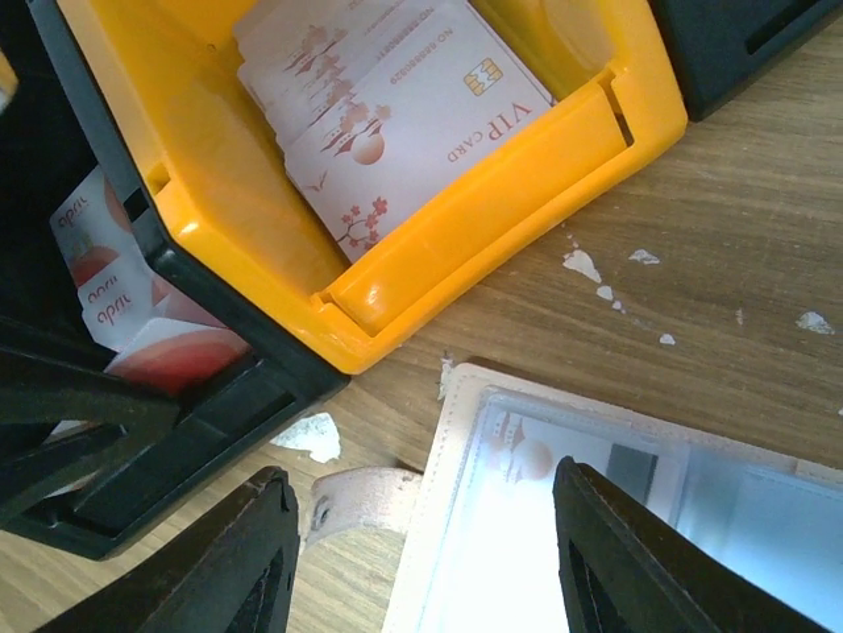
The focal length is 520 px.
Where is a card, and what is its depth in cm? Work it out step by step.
Pixel: (449, 98)
Endpoints: (310, 201), (505, 49)
Size in pixels = sqrt((505 - 310)^2 + (201 - 49)^2) = 247 px
True size: about 8.7 cm
Distance from the camera = focal length * true size / size in pixels = 520 * 8.7 / 247 = 18.3 cm
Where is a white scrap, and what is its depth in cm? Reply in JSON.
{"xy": [314, 434], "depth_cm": 19.6}
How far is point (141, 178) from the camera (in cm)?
13.2
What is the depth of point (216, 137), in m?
0.162
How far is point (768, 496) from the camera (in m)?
0.143
